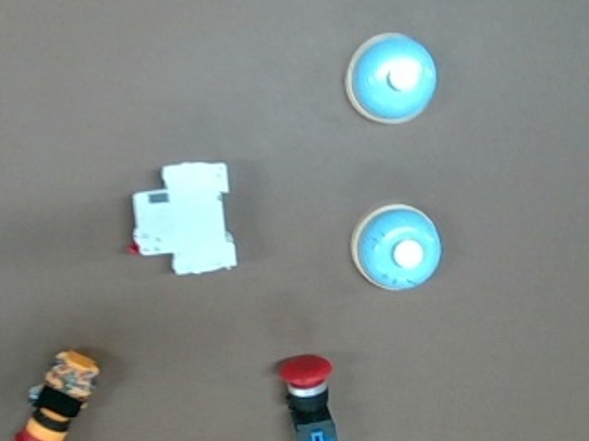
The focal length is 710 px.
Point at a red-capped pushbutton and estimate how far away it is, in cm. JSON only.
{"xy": [307, 370], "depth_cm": 51.4}
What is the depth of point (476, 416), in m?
0.552
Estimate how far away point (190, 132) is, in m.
0.523
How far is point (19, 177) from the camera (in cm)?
52.1
